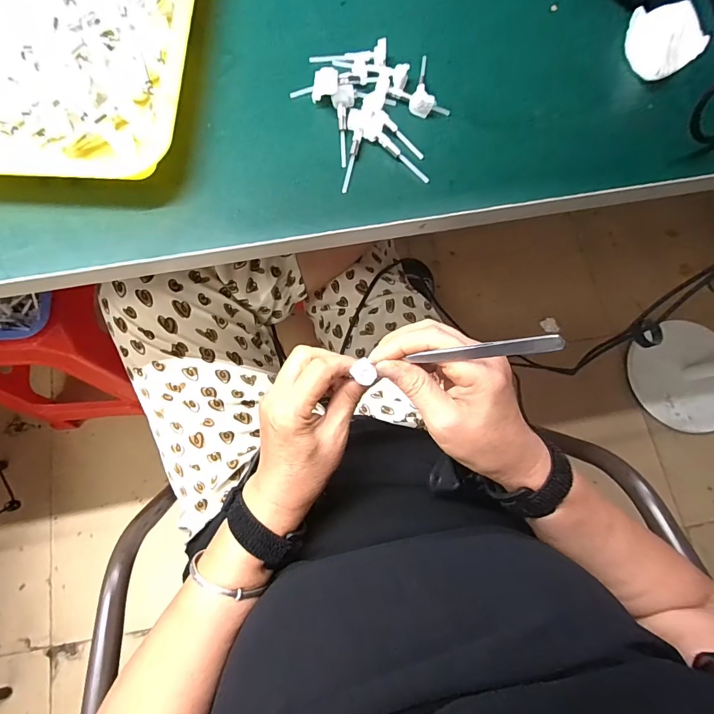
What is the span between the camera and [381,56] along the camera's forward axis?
1.140 feet

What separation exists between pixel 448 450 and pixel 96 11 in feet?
1.40

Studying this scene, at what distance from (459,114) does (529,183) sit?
82 mm

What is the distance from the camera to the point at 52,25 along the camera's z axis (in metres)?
0.29

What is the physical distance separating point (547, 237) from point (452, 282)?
28.0 cm

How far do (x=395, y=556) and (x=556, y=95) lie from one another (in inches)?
15.87

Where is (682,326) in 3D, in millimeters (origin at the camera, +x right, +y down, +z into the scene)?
(727, -63, 955)

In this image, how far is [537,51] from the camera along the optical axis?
0.38 m

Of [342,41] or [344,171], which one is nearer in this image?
[344,171]

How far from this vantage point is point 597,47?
0.38m

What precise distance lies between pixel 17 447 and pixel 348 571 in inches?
41.60

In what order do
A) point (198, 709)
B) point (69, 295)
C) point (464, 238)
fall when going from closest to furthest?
point (198, 709), point (69, 295), point (464, 238)

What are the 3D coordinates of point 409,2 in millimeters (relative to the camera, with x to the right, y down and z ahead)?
(45, -322, 382)

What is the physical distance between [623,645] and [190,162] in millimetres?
435

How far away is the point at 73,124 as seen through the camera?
286 mm

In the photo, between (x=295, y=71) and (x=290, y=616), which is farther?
(x=295, y=71)

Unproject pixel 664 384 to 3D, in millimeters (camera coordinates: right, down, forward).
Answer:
(709, 71, 976)

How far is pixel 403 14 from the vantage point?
1.235 feet

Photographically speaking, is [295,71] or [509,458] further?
[295,71]

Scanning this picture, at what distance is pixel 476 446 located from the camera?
0.848ft

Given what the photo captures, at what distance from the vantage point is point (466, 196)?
0.33 metres

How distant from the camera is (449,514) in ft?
1.09

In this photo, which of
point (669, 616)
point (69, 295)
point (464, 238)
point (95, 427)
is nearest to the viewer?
point (669, 616)
